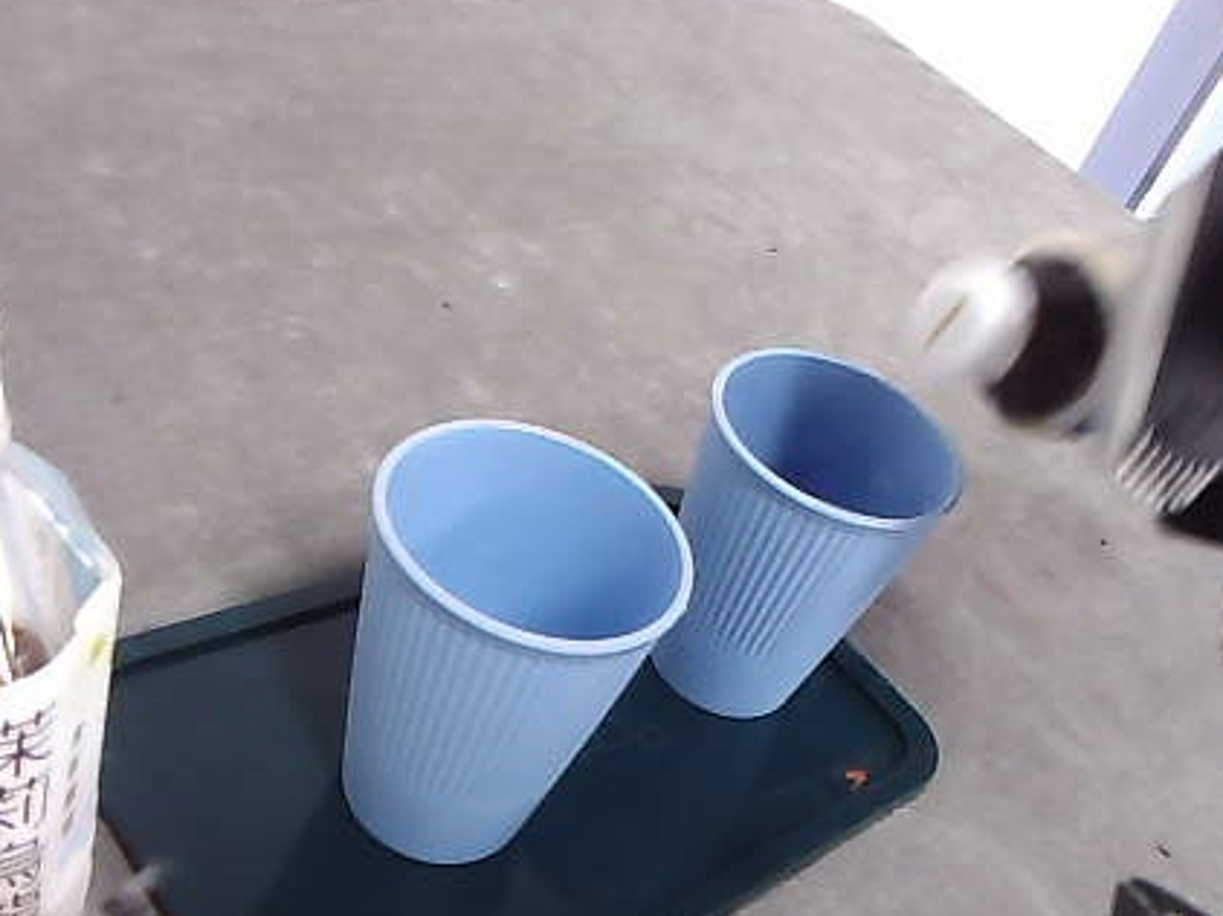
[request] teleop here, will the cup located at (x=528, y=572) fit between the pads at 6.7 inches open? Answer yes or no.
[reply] yes
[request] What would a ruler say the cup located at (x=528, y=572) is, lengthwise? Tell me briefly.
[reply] It comes to about 4.7 inches.
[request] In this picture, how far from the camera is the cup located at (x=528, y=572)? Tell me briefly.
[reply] I'd say 14.9 inches.
